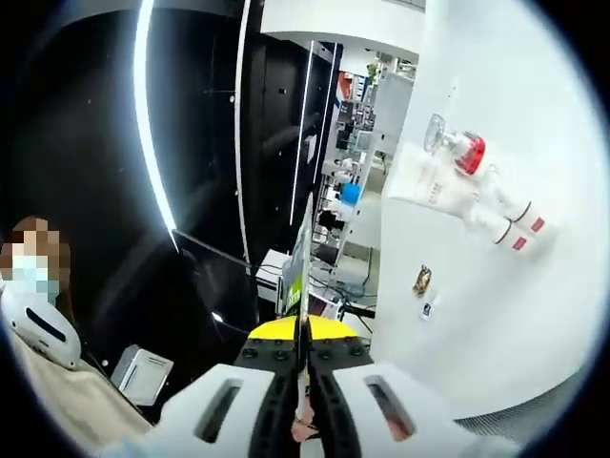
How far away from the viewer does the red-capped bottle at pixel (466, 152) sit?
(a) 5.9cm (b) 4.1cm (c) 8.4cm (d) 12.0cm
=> (d) 12.0cm
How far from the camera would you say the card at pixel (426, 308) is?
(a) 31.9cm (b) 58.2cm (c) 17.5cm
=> (a) 31.9cm
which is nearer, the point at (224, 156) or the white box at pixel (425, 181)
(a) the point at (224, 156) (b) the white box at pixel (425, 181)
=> (b) the white box at pixel (425, 181)
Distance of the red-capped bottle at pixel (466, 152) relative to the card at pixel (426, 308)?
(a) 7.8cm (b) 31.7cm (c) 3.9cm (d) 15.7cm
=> (b) 31.7cm
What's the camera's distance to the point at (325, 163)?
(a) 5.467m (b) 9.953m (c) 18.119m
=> (a) 5.467m
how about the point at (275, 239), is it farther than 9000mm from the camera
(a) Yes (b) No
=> (b) No
